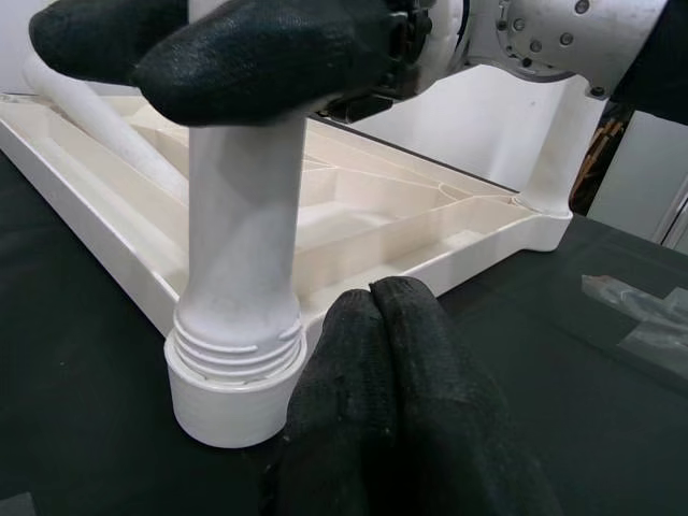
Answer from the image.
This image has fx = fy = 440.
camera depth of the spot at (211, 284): 5.8in.
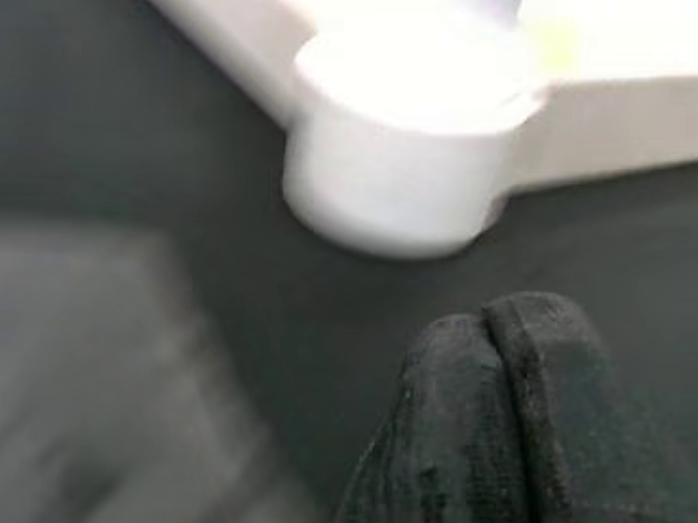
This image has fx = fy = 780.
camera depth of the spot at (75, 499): 4.3in.
